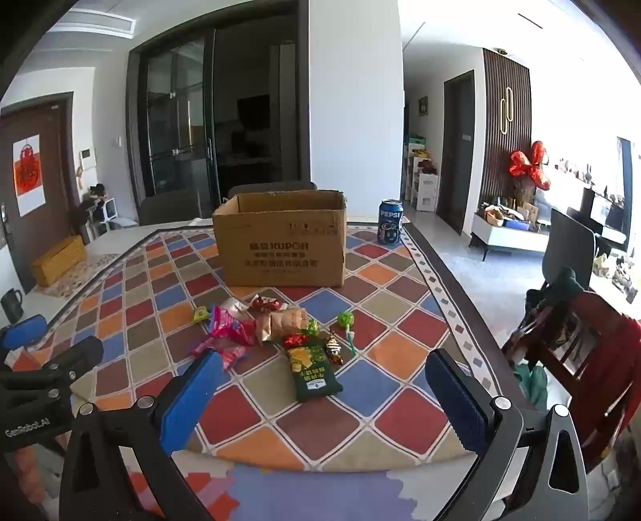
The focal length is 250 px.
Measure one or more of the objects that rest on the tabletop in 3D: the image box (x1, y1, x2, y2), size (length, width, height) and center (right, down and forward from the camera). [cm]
1. brown snack package: [256, 307, 309, 343], [7.5, 4.5, 4.1], [-5.3, 9.3, 33.3] cm

